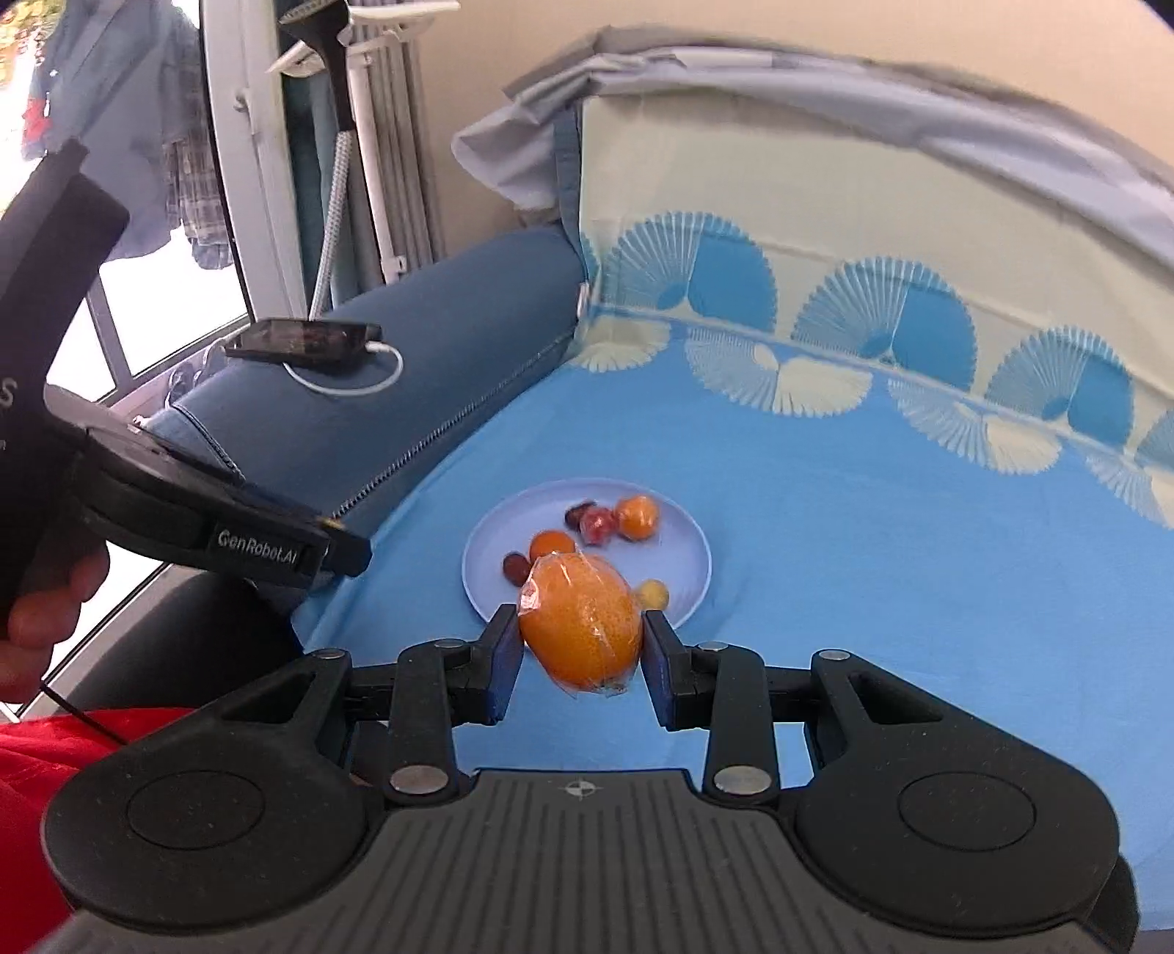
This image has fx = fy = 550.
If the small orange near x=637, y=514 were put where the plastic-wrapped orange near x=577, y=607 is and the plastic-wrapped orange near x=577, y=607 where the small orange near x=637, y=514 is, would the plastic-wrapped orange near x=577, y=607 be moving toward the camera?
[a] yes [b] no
[b]
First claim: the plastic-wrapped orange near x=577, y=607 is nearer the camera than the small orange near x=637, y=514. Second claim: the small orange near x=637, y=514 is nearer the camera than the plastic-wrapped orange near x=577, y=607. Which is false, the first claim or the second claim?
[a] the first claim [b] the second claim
[b]
